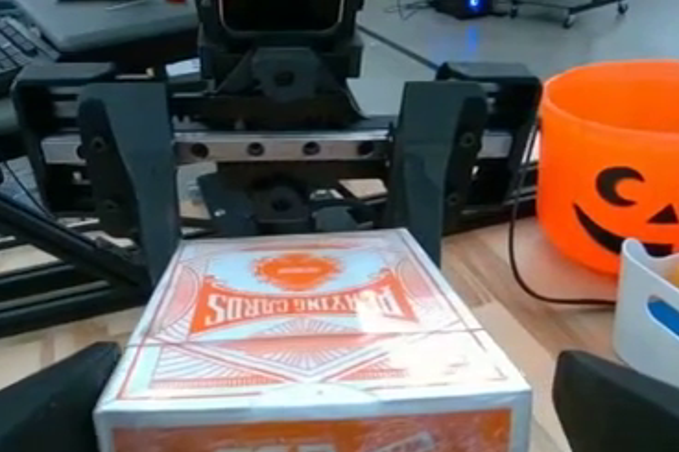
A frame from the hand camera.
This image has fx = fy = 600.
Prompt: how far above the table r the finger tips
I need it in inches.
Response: 9.1

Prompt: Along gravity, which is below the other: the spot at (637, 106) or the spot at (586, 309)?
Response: spot at (586, 309)

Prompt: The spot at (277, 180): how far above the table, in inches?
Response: 8.1

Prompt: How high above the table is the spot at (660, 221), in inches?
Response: 2.7

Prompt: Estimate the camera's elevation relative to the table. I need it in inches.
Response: 12.1

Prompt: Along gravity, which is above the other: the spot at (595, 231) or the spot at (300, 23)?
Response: spot at (300, 23)

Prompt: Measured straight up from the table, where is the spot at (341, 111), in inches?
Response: 9.1

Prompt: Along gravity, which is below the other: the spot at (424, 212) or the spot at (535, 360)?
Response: spot at (535, 360)

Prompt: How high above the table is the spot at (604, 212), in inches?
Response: 2.7

